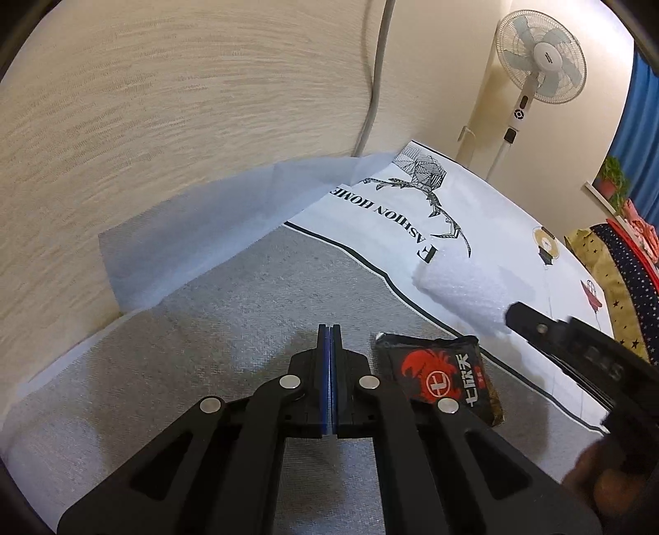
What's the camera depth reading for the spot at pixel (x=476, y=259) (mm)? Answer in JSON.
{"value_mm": 233}
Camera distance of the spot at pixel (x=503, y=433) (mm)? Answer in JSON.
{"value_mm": 110}
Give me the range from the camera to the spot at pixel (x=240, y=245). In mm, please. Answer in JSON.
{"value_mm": 179}
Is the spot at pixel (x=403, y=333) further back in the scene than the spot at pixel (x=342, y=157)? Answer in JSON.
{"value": false}
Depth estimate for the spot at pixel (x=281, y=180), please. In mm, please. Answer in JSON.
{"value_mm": 186}
